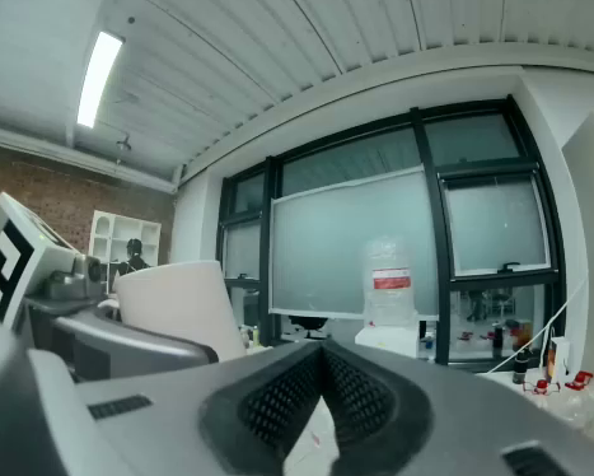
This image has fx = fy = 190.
### Compute the norm of the vector from the dispenser at x=389, y=327 to the spot at x=355, y=113. Answer in feet.
Just about 5.7 feet.

### Distance to the spot at x=429, y=177 exceeds distance to the dispenser at x=389, y=327 by how much? Answer in feet.
Around 1.3 feet deeper.

### Please compute the straight-line distance between the spot at x=429, y=177 and the spot at x=459, y=312. Answer in feet.
Straight line: 3.6 feet.

### Distance of the spot at x=459, y=312 from the lens? Answer in feet.
3.7 feet.

